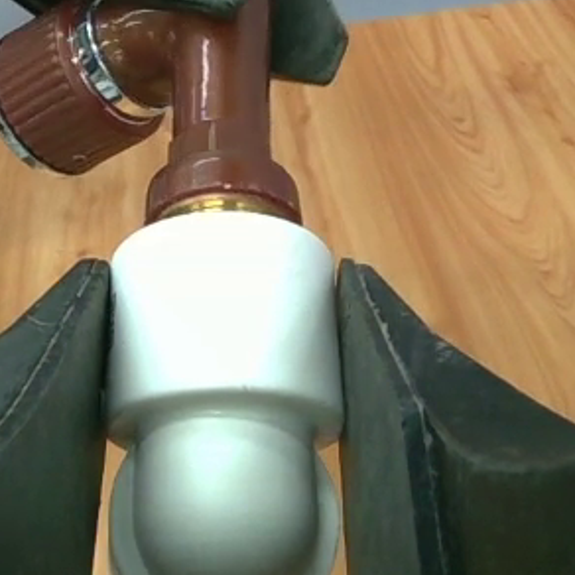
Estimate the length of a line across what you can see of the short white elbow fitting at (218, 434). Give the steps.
Actual size ≈ 3.3 cm
Opposite edges: (109, 434), (337, 434)
Size in the image = 337 - 109 = 228 px
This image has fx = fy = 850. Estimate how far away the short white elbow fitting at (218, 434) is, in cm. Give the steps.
Depth = focal length * actual size / size in the image = 850 * 3.3 / 228 = 12.3 cm
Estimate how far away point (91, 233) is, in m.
0.578
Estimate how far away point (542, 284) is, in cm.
51.8
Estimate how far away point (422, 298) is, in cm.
51.9
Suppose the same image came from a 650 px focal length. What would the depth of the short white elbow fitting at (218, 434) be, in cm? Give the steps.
Depth = focal length * actual size / size in the image = 650 * 3.3 / 228 = 9.4 cm
